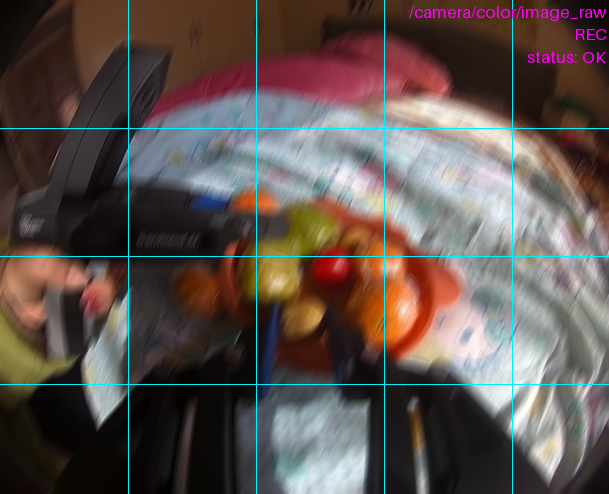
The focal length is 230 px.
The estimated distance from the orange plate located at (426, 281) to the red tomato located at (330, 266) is 6.4 cm.
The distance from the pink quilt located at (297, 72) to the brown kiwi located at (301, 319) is 59.0 cm.
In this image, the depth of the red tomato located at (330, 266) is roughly 14.9 cm.
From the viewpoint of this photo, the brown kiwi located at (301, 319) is 10.5 cm away.
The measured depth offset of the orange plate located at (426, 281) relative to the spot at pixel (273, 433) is 3.4 cm.
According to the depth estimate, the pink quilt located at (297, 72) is 45.3 cm from the camera.
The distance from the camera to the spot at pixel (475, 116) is 56.5 cm.
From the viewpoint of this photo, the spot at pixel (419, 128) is 37.5 cm away.
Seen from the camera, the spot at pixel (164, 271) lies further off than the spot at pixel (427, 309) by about 6.3 cm.
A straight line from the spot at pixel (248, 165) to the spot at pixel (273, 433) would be 29.3 cm long.
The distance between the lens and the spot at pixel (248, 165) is 29.1 cm.
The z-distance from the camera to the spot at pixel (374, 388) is 6.2 cm.
